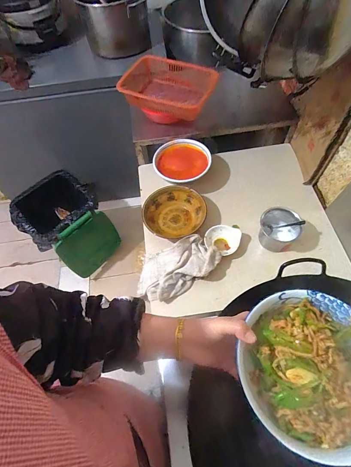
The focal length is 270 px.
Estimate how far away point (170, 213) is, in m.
0.867
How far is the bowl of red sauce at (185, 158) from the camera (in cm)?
92.7
